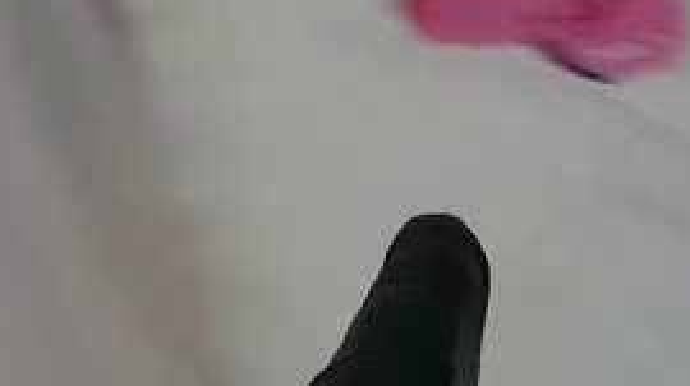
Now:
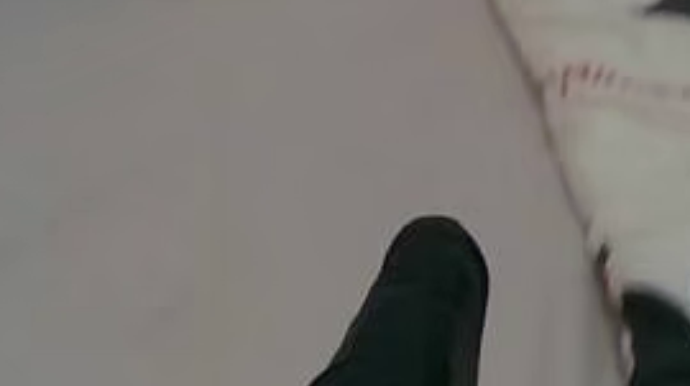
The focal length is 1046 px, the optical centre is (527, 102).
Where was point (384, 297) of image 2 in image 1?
on the gripper
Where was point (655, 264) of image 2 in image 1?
out of view
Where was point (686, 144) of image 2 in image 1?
out of view
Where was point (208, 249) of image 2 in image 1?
out of view
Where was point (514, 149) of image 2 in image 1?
out of view
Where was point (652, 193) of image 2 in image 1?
out of view
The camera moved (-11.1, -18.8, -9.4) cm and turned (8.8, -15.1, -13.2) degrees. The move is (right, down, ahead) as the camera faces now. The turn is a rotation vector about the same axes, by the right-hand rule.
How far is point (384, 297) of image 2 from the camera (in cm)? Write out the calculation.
Match in image 1: it moves with the camera, so can't triangulate
Estimated depth ≈ 8.9 cm
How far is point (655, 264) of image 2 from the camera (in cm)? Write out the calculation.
Match in image 1: out of view, so can't triangulate
Estimated depth ≈ 56.4 cm
